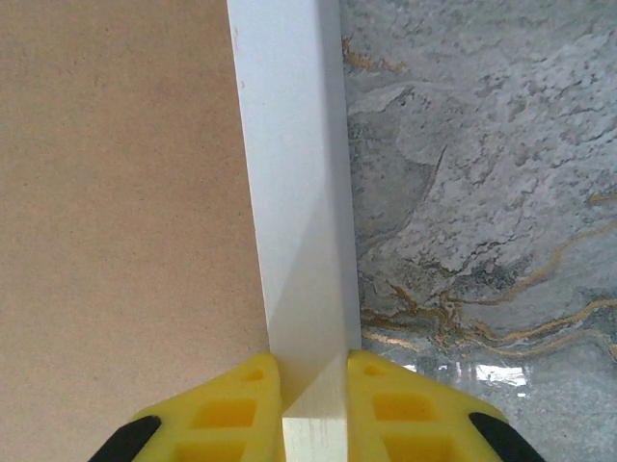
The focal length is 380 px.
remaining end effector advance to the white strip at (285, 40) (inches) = 0.7
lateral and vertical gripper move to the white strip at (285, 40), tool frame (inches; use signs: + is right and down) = -0.2, -2.9
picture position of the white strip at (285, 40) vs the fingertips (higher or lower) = higher
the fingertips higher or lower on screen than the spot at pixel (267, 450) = higher
